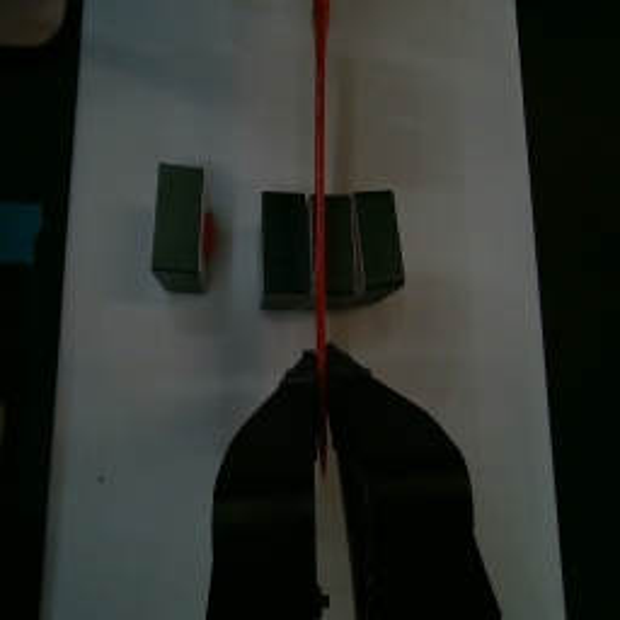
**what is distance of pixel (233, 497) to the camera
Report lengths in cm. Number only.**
7.1

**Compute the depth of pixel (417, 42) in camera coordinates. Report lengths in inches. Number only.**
8.7

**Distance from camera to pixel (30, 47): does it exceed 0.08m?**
yes

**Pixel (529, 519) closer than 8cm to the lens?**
no

